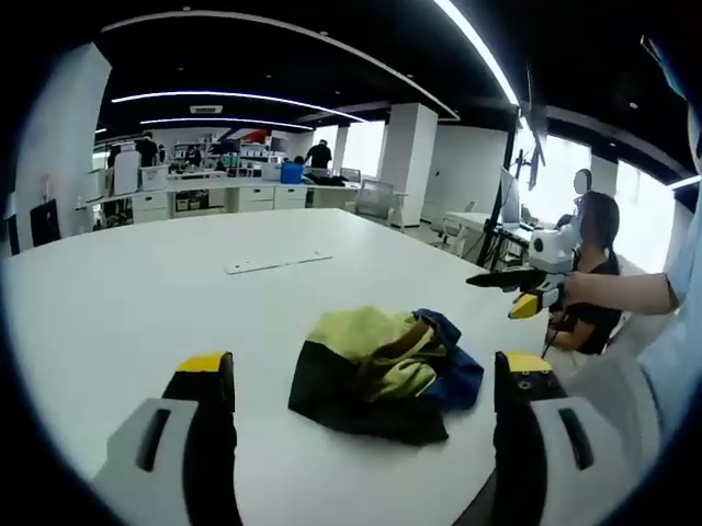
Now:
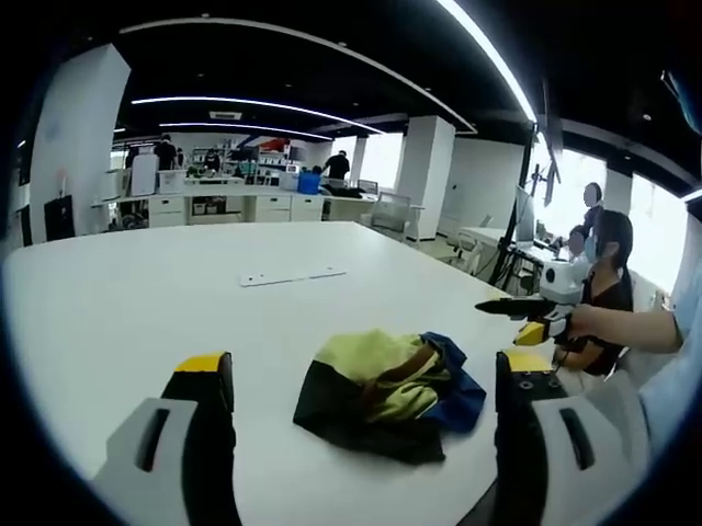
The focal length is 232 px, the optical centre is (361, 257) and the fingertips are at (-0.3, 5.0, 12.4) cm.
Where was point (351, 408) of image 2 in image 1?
[348, 388]
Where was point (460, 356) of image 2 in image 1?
[454, 332]
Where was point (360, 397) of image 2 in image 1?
[356, 376]
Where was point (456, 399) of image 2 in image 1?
[455, 375]
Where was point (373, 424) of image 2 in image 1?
[372, 404]
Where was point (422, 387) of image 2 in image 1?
[419, 364]
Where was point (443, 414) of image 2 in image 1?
[443, 391]
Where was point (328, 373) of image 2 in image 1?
[322, 352]
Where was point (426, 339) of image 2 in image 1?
[419, 315]
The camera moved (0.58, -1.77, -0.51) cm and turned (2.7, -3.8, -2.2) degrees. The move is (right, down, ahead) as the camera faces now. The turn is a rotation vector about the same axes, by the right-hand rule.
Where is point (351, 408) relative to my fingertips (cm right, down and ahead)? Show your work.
Match in image 1: (348, 388)
Lens distortion: too large to triangulate
Depth ~ 21.0 cm
Right of the camera ~ -1.1 cm
Down from the camera ~ 16.2 cm
Offset = (right, down, depth) - fingertips = (-1.1, 16.2, 21.0) - (-0.3, 5.0, 12.4) = (-0.8, 11.2, 8.6) cm
Is that point where the fingertips would close? no
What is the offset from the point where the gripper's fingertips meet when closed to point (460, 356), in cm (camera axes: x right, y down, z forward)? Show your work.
Match in image 1: (454, 332)
Lens distortion: too large to triangulate
Depth ~ 29.7 cm
Right of the camera ~ 14.5 cm
Down from the camera ~ 14.7 cm
Offset = (right, down, depth) - fingertips = (14.5, 14.7, 29.7) - (-0.3, 5.0, 12.4) = (14.8, 9.7, 17.3) cm
Is that point where the fingertips would close? no
